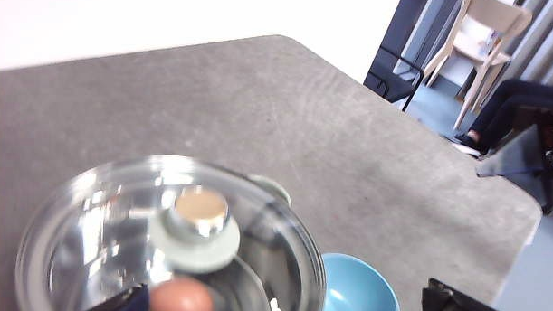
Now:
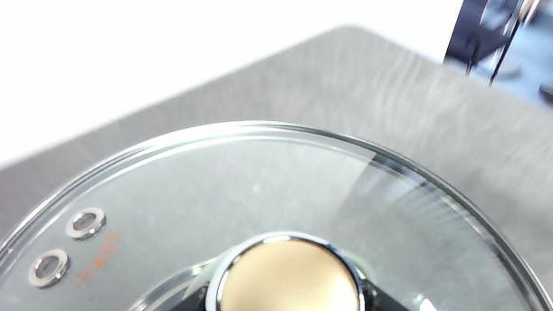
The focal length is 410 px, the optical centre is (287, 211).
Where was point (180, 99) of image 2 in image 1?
[121, 61]
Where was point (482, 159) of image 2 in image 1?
[381, 156]
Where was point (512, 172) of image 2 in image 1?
[403, 169]
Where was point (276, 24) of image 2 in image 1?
[220, 18]
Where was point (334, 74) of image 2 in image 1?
[267, 71]
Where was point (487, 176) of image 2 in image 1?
[383, 169]
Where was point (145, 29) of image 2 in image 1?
out of view
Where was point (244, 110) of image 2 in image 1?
[183, 82]
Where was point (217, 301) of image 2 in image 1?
moved
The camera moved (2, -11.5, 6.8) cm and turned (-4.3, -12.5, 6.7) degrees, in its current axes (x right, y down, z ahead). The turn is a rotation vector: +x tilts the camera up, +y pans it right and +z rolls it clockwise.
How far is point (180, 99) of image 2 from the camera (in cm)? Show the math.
Match in image 1: (121, 61)
Lens distortion: small
Corrected for the turn = (121, 61) rotated by (4.3, 12.5, -6.7) degrees = (198, 51)
Parallax in y = 51 - 99 = -48 px
Pixels from centre = 51 - 211 = -160 px
Depth = (focal length * move down - pixels from centre * move ahead) / parallax = (410 * (-11.5) - (-160) * 6.8) / (-48) = (-4715 - (-1088)) / (-48) = -3627 / (-48) = 75.6 cm
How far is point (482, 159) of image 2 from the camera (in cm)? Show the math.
Match in image 1: (381, 156)
Lens distortion: small
Corrected for the turn = (381, 156) rotated by (4.3, 12.5, -6.7) degrees = (474, 101)
Parallax in y = 101 - 159 = -58 px
Pixels from centre = 101 - 211 = -110 px
Depth = (focal length * move down - pixels from centre * move ahead) / parallax = (410 * (-11.5) - (-110) * 6.8) / (-58) = (-4715 - (-748)) / (-58) = -3967 / (-58) = 68.4 cm
